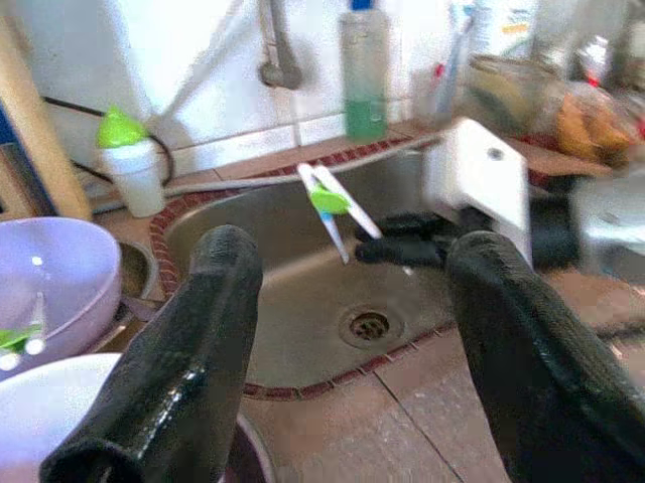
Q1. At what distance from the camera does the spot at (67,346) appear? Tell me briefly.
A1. The spot at (67,346) appears at a camera distance of 21.7 cm.

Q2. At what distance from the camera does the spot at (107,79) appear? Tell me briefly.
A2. The spot at (107,79) appears at a camera distance of 46.5 cm.

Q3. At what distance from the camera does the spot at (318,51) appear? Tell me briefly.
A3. The spot at (318,51) appears at a camera distance of 57.2 cm.

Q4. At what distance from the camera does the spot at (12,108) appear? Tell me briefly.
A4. The spot at (12,108) appears at a camera distance of 30.7 cm.

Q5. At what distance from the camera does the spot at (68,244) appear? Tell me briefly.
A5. The spot at (68,244) appears at a camera distance of 29.5 cm.

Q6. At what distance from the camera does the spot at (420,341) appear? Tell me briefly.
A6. The spot at (420,341) appears at a camera distance of 26.5 cm.

